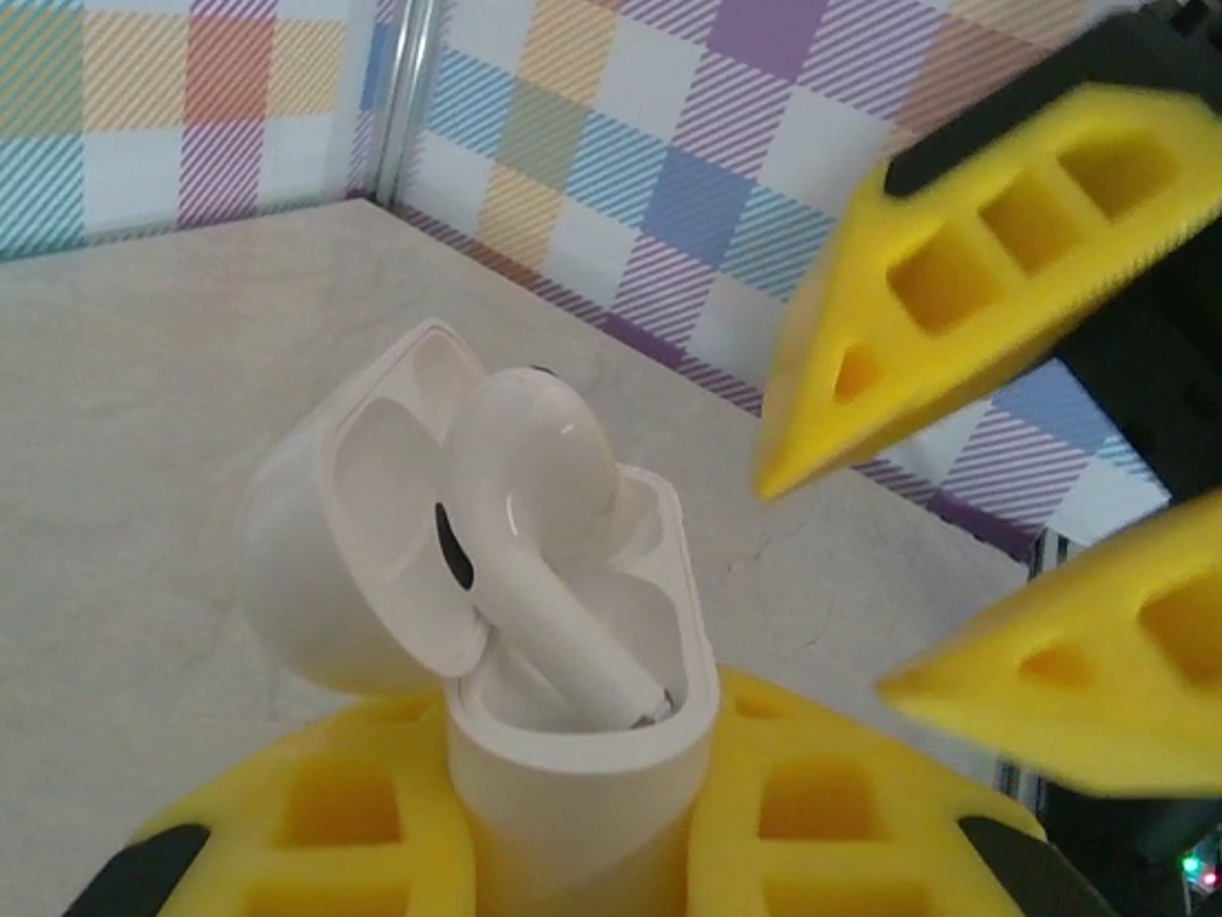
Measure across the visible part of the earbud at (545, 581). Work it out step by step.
Physical span: about 2.8 cm
Edge pixels: (497, 372), (575, 707)
Span in the image = sqrt((575 - 497)^2 + (707 - 372)^2) = 344 px
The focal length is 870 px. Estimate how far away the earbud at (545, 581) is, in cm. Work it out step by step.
Depth = focal length * physical span / span in the image = 870 * 2.8 / 344 = 7.1 cm
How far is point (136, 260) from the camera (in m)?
0.662
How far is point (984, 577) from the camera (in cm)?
64.2
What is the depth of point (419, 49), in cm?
87.1
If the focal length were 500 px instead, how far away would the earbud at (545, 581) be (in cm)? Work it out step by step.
Depth = focal length * physical span / span in the image = 500 * 2.8 / 344 = 4.1 cm
